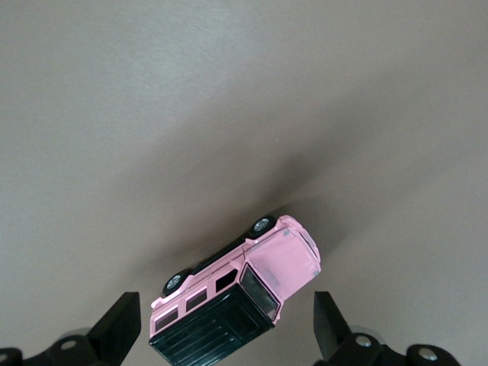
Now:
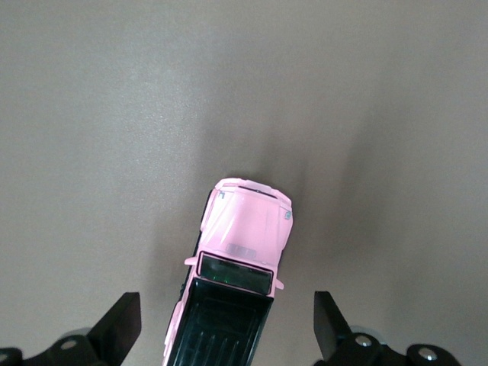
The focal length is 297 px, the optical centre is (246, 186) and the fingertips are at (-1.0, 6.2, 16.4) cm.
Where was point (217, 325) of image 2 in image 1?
[229, 322]
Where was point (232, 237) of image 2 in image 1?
[270, 264]
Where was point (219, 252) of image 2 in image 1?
[257, 270]
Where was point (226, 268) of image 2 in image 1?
[255, 285]
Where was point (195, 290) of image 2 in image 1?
[233, 292]
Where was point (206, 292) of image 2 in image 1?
[238, 297]
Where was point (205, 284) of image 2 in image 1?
[240, 291]
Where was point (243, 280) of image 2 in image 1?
[261, 301]
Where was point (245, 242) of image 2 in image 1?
[277, 273]
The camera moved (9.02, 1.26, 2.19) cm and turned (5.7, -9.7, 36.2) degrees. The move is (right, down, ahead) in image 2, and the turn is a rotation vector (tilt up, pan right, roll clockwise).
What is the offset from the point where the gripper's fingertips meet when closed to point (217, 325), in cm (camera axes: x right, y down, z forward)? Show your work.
Same point in image 1: (229, 322)
Lens distortion: small
Corrected for the turn = (229, 322) rotated by (-5.7, 9.7, -36.2) degrees = (377, 328)
Disparity in x = 377 - 217 = 160 px
Pixels from centre = 377 - 246 = 131 px
Depth = (focal length * move right - pixels from centre * move ahead) / disparity = (297 * 9.02 - 131 * 2.19) / 160 = (2678.94 - 286.89) / 160 = 2392.05 / 160 = 15.0 cm
Right of the camera = (x - centre x) * depth / focal length = (217 - 246) * 15.0 / 297 = -1.5 cm
Down from the camera = (y - centre y) * depth / focal length = (325 - 186) * 15.0 / 297 = 7.0 cm
Offset = (right, down, depth) - fingertips = (-1.5, 7.0, 15.0) - (-1.0, 6.2, 16.4) = (-0.5, 0.8, -1.4) cm
Would closing now pinch that exact spot? yes
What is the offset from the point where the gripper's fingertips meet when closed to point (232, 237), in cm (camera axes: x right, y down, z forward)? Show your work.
Same point in image 1: (270, 264)
Lens distortion: small
Corrected for the turn = (270, 264) rotated by (-5.7, 9.7, -36.2) degrees = (374, 251)
Disparity in x = 374 - 232 = 142 px
Pixels from centre = 374 - 246 = 128 px
Depth = (focal length * move right - pixels from centre * move ahead) / disparity = (297 * 9.02 - 128 * 2.19) / 142 = (2678.94 - 280.32) / 142 = 2398.62 / 142 = 16.9 cm
Right of the camera = (x - centre x) * depth / focal length = (232 - 246) * 16.9 / 297 = -0.8 cm
Down from the camera = (y - centre y) * depth / focal length = (237 - 186) * 16.9 / 297 = 2.9 cm
Offset = (right, down, depth) - fingertips = (-0.8, 2.9, 16.9) - (-1.0, 6.2, 16.4) = (0.2, -3.3, 0.5) cm
Would closing now pinch that exact spot? no
